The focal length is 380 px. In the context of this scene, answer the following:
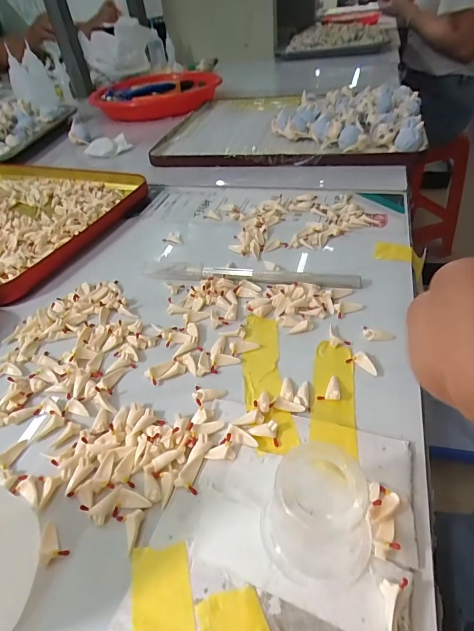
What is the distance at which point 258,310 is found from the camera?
231mm

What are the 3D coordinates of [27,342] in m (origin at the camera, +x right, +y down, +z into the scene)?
(-0.127, 0.016, 0.229)

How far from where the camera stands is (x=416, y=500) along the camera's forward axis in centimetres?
14.4

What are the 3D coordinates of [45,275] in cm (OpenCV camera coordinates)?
(-14.1, -2.9, 28.0)

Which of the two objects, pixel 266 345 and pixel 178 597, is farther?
pixel 266 345

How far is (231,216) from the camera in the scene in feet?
1.066

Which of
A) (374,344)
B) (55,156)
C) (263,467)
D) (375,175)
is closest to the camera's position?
(263,467)

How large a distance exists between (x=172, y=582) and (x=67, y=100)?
0.867m

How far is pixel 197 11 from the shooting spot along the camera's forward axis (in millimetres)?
938

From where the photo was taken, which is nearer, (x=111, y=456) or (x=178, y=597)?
(x=178, y=597)

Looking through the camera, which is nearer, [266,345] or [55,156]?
[266,345]

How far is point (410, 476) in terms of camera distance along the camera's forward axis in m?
0.150

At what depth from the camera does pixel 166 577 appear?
0.132 m

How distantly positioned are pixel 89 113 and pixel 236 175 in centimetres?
48.8

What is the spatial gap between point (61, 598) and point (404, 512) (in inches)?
4.95

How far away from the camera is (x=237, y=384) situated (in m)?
0.196

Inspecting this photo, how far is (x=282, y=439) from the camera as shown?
16.6cm

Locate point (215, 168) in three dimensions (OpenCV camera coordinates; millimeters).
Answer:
(-23, -163, 419)

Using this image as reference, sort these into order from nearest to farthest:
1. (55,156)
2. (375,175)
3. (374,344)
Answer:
(374,344)
(375,175)
(55,156)

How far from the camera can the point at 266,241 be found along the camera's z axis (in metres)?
0.299

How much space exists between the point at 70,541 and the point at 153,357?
9.7 cm

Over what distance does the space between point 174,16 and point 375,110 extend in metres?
0.837

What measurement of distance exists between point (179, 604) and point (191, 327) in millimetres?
134
